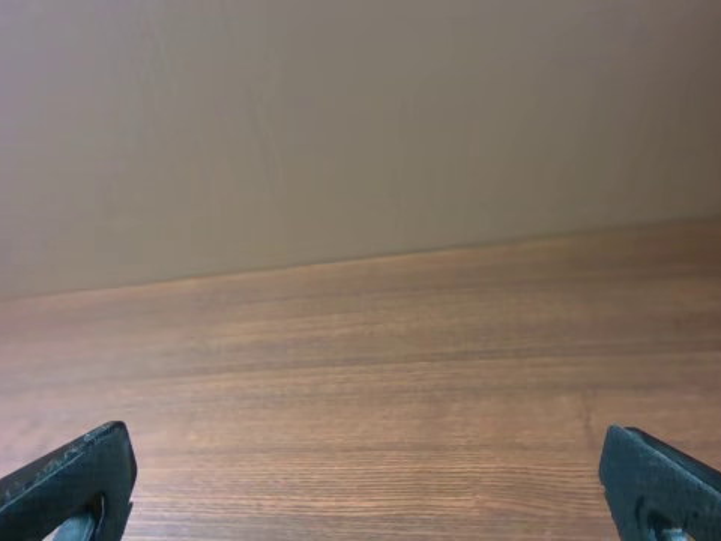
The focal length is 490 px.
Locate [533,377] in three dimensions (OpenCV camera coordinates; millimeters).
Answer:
(136, 84, 377)

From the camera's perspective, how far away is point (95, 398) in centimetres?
47.4

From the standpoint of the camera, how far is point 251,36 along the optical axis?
53.1cm

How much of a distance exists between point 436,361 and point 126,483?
34.7cm

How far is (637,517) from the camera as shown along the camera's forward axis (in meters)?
0.082

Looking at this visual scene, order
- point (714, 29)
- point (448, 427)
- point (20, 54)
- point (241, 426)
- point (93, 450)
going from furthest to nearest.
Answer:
1. point (20, 54)
2. point (714, 29)
3. point (241, 426)
4. point (448, 427)
5. point (93, 450)

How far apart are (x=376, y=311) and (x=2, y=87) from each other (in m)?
0.534

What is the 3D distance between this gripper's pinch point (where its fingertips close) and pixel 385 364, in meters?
0.340

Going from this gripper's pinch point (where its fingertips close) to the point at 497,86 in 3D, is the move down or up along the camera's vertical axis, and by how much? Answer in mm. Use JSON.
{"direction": "up", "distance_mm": 233}

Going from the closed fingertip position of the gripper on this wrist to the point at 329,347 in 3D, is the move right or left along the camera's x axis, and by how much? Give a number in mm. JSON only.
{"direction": "left", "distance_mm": 33}

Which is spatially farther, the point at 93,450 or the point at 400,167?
the point at 400,167

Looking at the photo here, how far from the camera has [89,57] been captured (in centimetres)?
57.0

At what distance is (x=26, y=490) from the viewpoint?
0.221ft

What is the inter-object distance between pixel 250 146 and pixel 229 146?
2.7 centimetres

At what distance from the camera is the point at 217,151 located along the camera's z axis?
604 mm

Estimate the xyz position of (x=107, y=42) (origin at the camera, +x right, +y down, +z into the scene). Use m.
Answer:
(-0.287, -0.258, 0.558)

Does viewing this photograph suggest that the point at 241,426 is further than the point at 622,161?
No

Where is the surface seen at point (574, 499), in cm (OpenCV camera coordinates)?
(12.5, 13.4, 27.9)

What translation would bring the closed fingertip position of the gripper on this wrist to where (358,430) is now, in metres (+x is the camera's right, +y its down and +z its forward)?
(-0.005, 0.085, 0.271)

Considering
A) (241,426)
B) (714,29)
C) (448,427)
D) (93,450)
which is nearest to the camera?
(93,450)

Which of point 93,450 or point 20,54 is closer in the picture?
point 93,450

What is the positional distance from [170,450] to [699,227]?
590 millimetres

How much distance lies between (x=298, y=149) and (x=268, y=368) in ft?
0.883

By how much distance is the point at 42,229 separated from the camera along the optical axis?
700 mm

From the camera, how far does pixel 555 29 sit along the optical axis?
19.04 inches

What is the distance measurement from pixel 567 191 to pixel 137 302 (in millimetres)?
564

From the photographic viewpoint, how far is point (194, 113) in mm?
584
